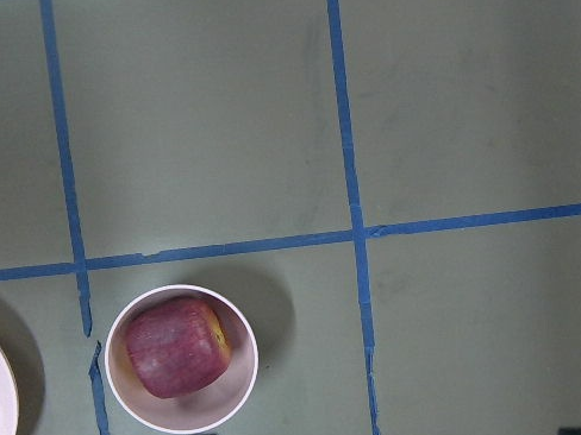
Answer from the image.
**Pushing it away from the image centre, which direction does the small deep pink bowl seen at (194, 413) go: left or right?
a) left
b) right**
a) left

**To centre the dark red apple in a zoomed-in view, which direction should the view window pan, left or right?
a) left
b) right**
a) left

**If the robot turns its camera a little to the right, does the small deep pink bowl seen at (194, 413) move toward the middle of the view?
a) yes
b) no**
b) no

